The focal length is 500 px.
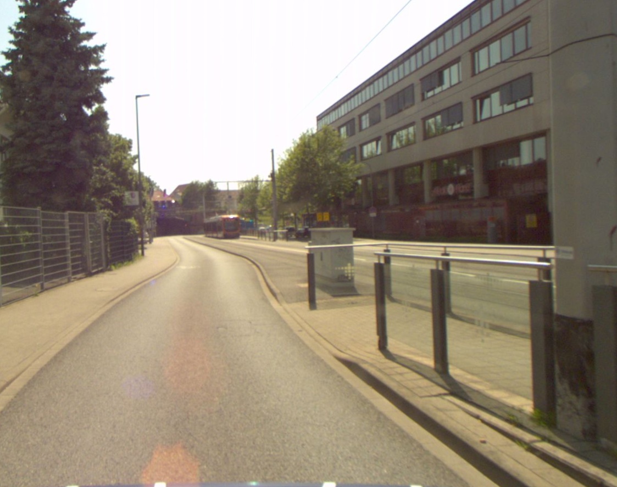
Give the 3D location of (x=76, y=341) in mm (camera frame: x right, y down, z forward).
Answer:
(-3511, 1529, 7050)

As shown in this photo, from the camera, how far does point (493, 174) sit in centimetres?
4291

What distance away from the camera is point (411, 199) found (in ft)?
182

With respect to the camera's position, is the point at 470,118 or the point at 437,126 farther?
the point at 437,126

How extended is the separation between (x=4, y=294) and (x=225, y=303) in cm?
496

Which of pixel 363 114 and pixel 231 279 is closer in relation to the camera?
pixel 231 279

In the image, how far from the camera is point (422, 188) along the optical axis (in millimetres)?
53164

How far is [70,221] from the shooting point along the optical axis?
13.3 m

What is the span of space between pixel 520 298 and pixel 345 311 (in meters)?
6.48

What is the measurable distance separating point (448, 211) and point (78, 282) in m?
35.4

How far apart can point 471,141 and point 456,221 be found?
613 centimetres

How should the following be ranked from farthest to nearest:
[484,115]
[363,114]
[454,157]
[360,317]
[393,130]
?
[363,114], [393,130], [454,157], [484,115], [360,317]

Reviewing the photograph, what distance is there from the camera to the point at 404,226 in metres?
51.9

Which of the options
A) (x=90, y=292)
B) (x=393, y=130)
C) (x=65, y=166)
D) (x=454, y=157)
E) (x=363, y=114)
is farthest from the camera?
(x=363, y=114)

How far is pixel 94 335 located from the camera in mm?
7456

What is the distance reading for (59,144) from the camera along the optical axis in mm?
16330

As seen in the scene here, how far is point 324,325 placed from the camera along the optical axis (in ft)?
29.7

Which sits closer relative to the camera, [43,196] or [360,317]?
[360,317]

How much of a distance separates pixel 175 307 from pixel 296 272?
26.7 ft

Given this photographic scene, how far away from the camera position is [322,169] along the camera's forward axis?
54654 millimetres

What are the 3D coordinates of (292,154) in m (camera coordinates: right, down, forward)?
(-2.48, -10.99, 63.81)

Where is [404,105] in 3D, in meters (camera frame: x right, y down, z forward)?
(8.42, -13.31, 52.66)

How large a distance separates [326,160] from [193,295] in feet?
150
